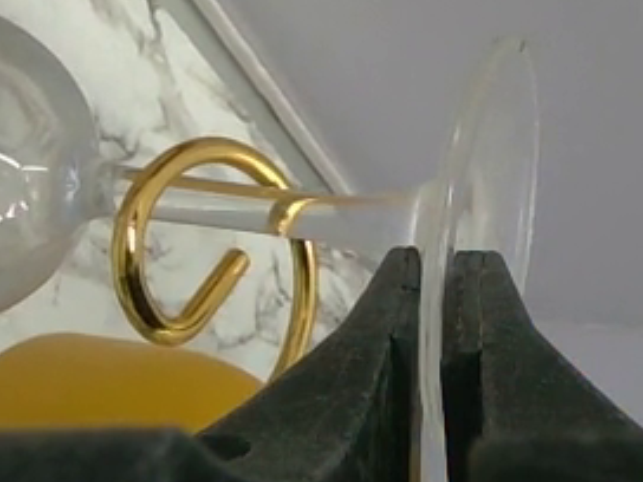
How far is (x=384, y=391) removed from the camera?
9.2cm

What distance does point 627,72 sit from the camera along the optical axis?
48.3 cm

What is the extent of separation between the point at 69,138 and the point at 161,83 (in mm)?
336

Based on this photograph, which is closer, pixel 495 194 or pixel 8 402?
pixel 495 194

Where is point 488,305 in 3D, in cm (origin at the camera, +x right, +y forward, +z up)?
(2.0, 11.3, -0.8)

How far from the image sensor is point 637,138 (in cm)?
52.4

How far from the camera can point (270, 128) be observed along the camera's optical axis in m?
0.586

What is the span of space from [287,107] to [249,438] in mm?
527

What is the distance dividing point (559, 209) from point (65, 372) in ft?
1.290

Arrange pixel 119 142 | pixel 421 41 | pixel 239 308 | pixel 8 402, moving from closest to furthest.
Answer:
1. pixel 8 402
2. pixel 119 142
3. pixel 421 41
4. pixel 239 308

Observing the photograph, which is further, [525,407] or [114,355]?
[114,355]

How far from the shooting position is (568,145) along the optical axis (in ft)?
1.805

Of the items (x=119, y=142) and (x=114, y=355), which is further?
(x=119, y=142)

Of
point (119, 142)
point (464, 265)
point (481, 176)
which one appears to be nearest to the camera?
point (464, 265)

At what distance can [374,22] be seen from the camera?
52.3 centimetres

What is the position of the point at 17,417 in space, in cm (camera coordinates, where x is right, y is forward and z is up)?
(-8.4, 28.6, -4.9)

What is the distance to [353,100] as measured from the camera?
0.588m

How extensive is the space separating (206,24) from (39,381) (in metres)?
0.296

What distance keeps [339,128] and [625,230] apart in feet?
0.662

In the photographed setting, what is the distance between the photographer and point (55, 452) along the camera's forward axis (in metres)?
0.037

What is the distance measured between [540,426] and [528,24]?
0.434 meters

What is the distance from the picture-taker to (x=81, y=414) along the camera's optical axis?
280mm

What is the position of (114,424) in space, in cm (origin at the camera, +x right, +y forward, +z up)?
(-5.5, 27.5, -4.9)
